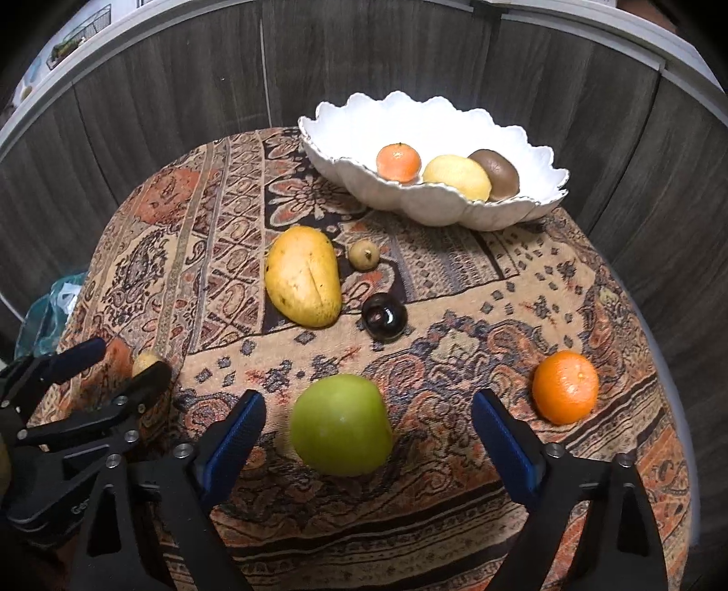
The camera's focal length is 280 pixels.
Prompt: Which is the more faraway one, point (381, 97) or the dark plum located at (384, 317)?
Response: Farther: point (381, 97)

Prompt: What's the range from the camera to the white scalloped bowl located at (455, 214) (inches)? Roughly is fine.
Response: About 7 inches.

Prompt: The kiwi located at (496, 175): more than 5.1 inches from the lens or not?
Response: yes

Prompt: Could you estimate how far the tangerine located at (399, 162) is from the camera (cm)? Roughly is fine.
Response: 25 centimeters from the camera.

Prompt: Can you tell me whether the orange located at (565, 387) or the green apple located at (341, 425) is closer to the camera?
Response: the green apple

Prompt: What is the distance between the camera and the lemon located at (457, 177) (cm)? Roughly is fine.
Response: Roughly 20 centimeters.

